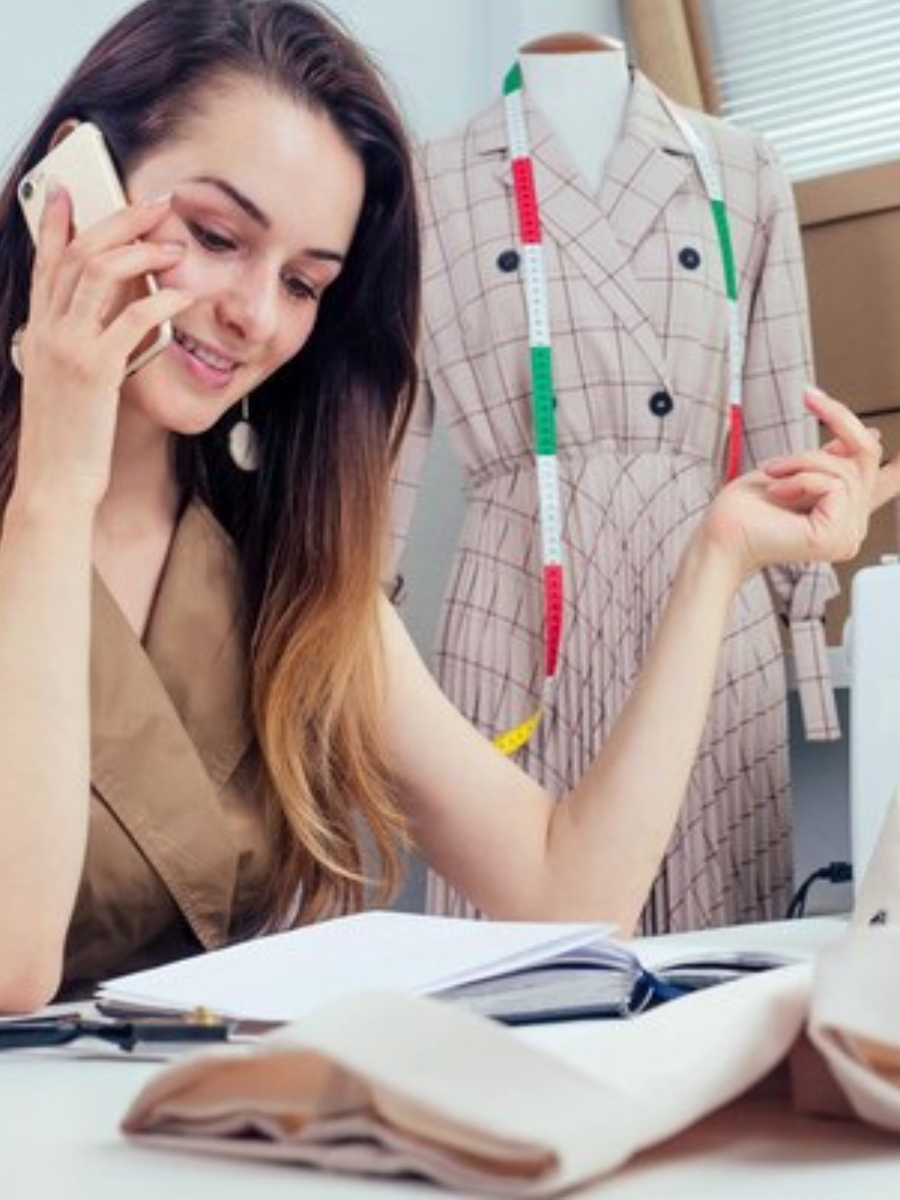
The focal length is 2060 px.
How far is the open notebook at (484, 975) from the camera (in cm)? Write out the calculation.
Edge pixels: (145, 971), (775, 967)
True size: about 30.4 cm
Size in the image = sqrt((775 - 145)^2 + (971 - 967)^2) = 630 px
Depth = focal length * true size / size in the image = 2060 * 30.4 / 630 = 99.4 cm
